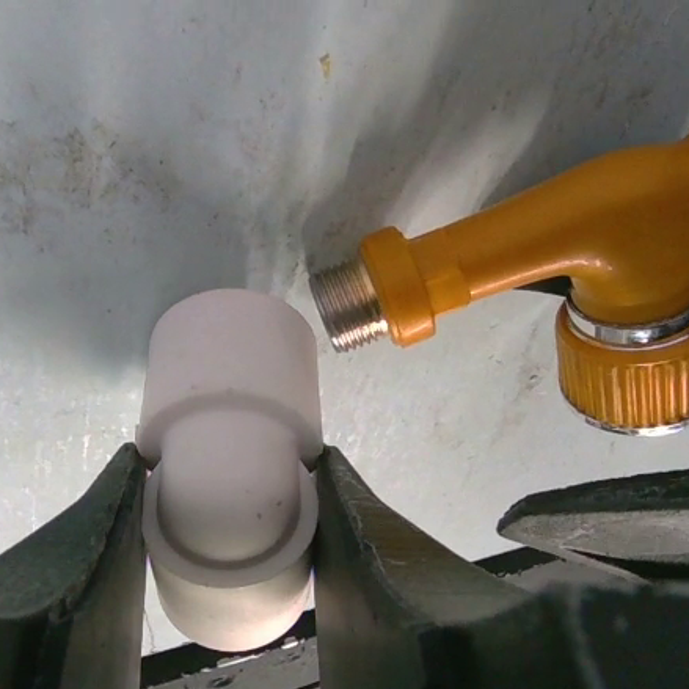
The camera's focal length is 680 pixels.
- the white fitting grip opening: 29 millimetres
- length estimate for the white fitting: 71 millimetres
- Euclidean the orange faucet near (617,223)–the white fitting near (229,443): 93 millimetres
